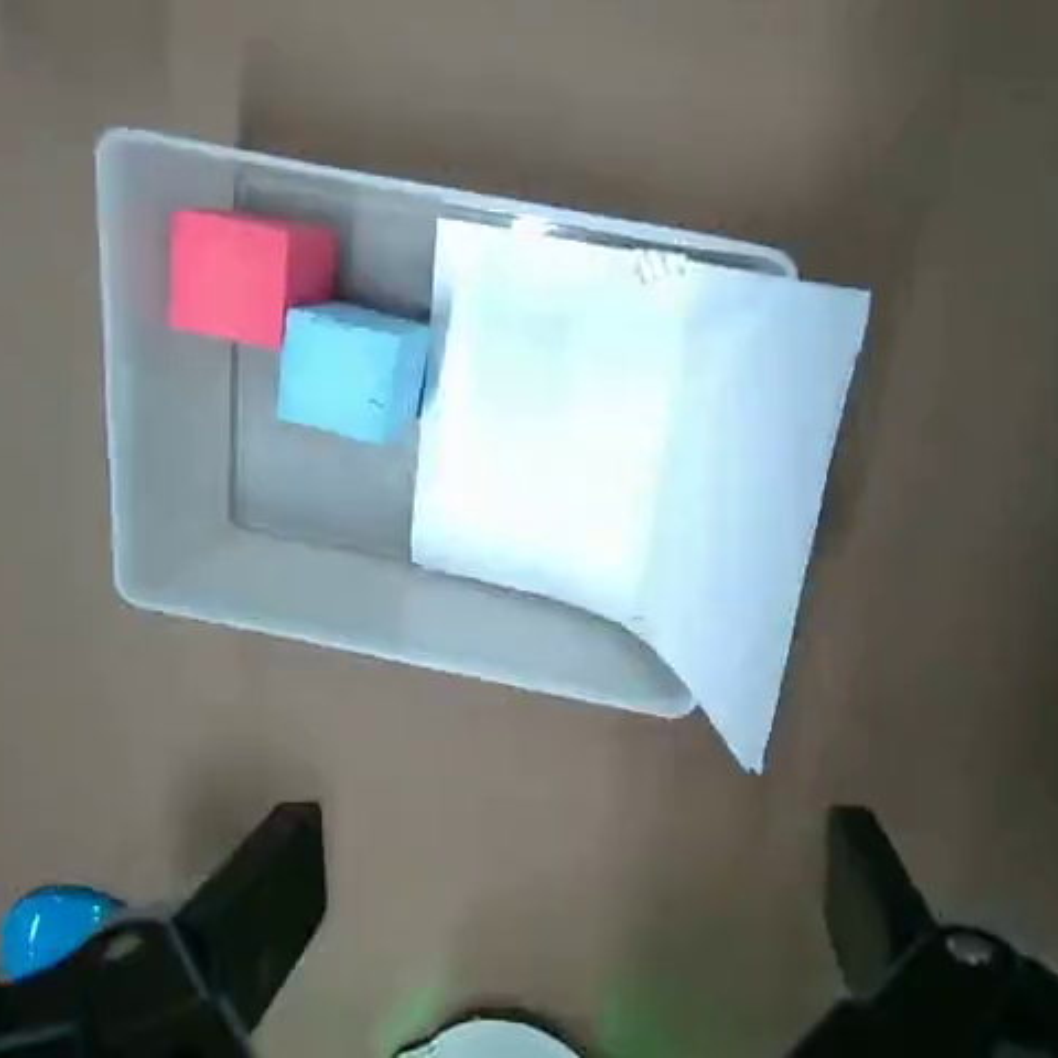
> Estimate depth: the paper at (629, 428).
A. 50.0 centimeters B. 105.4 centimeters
A
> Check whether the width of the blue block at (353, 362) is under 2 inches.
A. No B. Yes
A
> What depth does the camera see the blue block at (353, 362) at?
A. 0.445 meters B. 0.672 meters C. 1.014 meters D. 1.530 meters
A
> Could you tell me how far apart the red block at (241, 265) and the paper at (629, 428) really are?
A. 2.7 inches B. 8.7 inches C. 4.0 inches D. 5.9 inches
B
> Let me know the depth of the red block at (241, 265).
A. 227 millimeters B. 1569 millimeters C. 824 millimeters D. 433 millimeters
D
